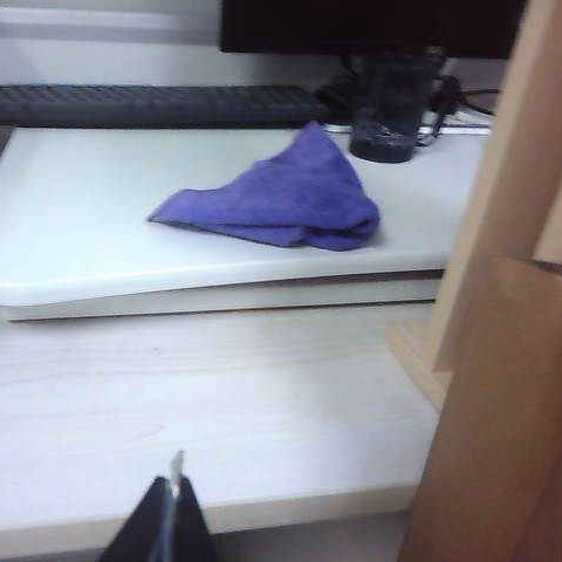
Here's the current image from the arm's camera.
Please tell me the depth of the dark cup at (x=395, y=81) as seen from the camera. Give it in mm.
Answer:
The camera is 536 millimetres from the dark cup at (x=395, y=81).
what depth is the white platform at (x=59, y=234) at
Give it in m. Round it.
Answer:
The camera is 0.39 metres from the white platform at (x=59, y=234).
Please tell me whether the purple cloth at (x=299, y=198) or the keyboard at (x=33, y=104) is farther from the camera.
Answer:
The keyboard is the farther one.
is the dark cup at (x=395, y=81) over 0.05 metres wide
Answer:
yes
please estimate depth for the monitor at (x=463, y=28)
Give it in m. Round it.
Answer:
It's about 0.67 metres away.
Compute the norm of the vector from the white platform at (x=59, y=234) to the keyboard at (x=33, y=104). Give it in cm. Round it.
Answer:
About 32 centimetres apart.
